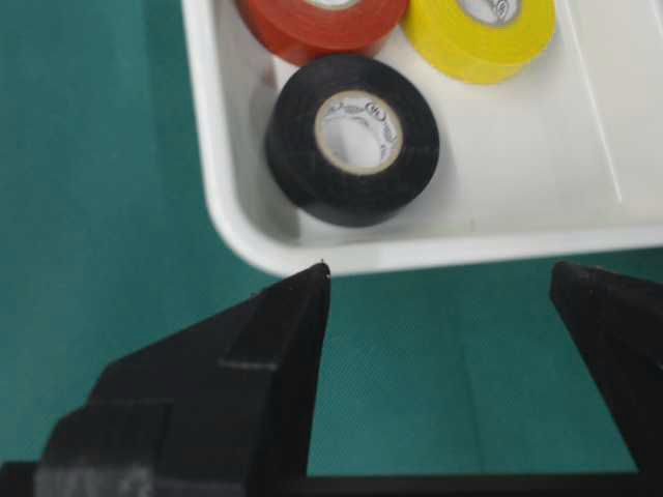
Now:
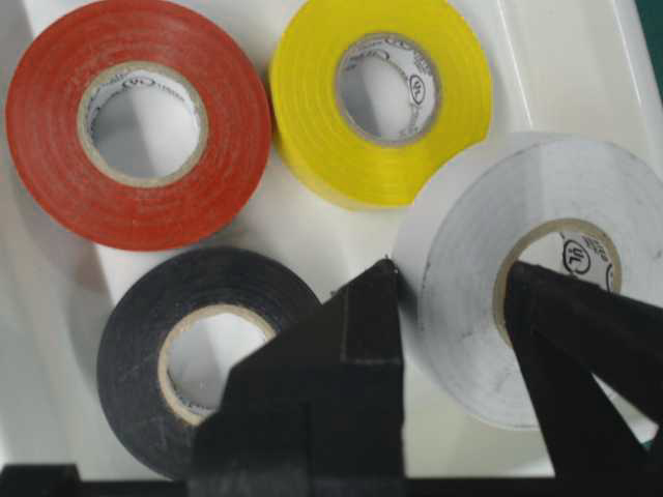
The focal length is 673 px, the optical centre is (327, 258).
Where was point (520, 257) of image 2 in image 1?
out of view
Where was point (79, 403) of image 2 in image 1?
[248, 151]
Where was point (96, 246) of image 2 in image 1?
[274, 58]
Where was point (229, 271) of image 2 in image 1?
[371, 72]
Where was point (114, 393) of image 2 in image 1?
[283, 129]
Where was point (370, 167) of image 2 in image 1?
[472, 32]
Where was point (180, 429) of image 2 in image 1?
[326, 164]
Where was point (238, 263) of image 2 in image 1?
[378, 69]
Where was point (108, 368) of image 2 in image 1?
[282, 111]
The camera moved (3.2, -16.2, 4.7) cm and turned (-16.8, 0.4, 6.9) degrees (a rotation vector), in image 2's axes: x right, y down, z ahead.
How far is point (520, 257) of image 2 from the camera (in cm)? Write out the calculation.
In image 1: out of view, so can't triangulate
Depth ~ 15.0 cm
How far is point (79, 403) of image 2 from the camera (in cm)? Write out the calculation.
In image 1: (248, 151)
Lens distortion: small
Corrected for the turn = (248, 151) rotated by (16.8, -0.4, -6.9) degrees = (209, -55)
Shift in y = -55 - 403 = -458 px
Pixels from centre = -55 - 258 = -313 px
Depth = (focal length * move down - pixels from centre * move ahead) / shift = (673 * (-16.2) - (-313) * 4.7) / (-458) = (-10902.6 - (-1471.1)) / (-458) = -9431.5 / (-458) = 20.6 cm
